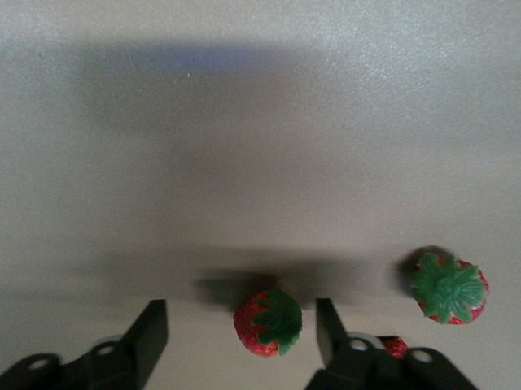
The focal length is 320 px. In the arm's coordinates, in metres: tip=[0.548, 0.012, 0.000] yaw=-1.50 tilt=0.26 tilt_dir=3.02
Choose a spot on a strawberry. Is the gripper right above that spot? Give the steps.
Strawberry: at (269, 321)
Spot straight below the gripper: (241, 310)
Offset right in the picture ≈ 0.015 m
Offset up in the picture ≈ 0.008 m (measured in the arm's xy plane; from this camera angle, the point appears below the landing spot)
Picture right, in the arm's axes = (cos(yaw), sin(yaw)) = (cos(-1.50), sin(-1.50)) = (0.071, -0.997)
Picture up, in the arm's axes = (-sin(yaw), cos(yaw)) = (0.997, 0.071)
Move = offset right * picture right + offset up * picture up = 0.015 * (0.071, -0.997) + 0.008 * (0.997, 0.071) = (0.009, -0.014) m
New position = tip + move = (0.548, 0.012) + (0.009, -0.014) = (0.557, -0.002) m
Length of the move = sqrt(0.009^2 + (-0.014)^2) = 0.017 m
Lined up (within 0.02 m)? 0.017 < 0.02, so yes
